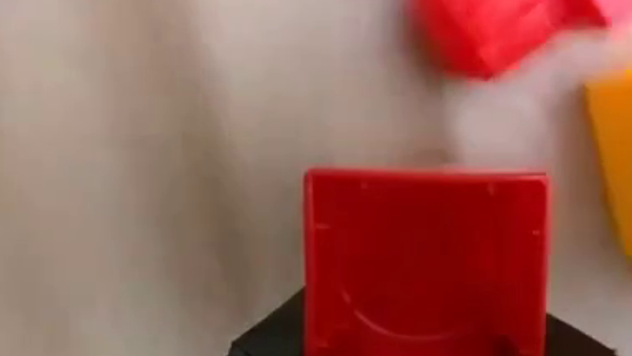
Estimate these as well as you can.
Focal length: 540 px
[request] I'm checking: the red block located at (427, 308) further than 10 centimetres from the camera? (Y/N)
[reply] N
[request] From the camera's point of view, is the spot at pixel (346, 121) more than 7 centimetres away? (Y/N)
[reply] Y
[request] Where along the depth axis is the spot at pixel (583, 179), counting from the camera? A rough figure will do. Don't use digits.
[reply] eleven centimetres
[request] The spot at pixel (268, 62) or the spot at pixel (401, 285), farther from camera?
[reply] the spot at pixel (268, 62)
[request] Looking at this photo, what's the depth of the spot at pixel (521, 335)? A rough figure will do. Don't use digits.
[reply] seven centimetres
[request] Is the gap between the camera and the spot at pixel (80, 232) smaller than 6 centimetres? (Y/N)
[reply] N
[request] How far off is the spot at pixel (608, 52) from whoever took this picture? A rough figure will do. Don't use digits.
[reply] eleven centimetres
